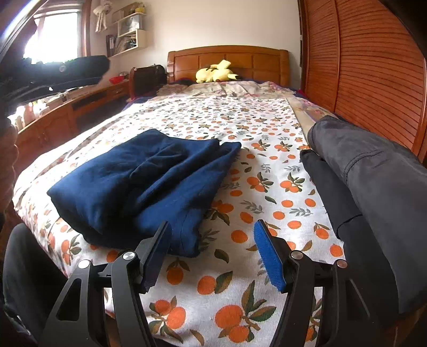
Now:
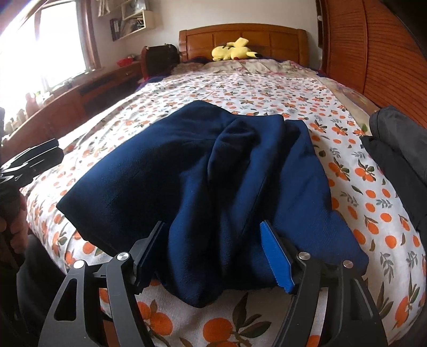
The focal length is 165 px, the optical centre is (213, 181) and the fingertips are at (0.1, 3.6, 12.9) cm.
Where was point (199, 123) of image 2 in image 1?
[142, 148]
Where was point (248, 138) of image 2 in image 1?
[174, 159]
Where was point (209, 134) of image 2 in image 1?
[144, 156]
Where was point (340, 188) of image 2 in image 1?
[247, 197]
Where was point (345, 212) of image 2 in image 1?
[234, 216]
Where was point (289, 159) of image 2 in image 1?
[194, 174]
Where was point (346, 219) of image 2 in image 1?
[231, 221]
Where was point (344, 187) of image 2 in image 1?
[253, 197]
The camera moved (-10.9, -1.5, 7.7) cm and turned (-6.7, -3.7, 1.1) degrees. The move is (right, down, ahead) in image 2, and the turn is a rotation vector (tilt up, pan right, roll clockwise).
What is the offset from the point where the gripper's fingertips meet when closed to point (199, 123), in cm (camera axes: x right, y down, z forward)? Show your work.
In image 1: (142, 148)
Lens distortion: too large to triangulate
Estimated depth: about 23.7 cm
Right of the camera: about -2.1 cm
Down from the camera: about -8.7 cm
Offset = (right, down, depth) - fingertips = (-2.1, -8.7, 23.7) - (0.1, 3.6, 12.9) = (-2.2, -12.3, 10.8) cm
Between the fingers? no
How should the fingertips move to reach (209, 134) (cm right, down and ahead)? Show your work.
In image 1: (144, 156)
Lens distortion: too large to triangulate
Estimated depth: about 21.4 cm
Right of the camera: about -0.6 cm
Down from the camera: about -6.3 cm
Offset = (right, down, depth) - fingertips = (-0.6, -6.3, 21.4) - (0.1, 3.6, 12.9) = (-0.7, -9.9, 8.5) cm
Between the fingers? no
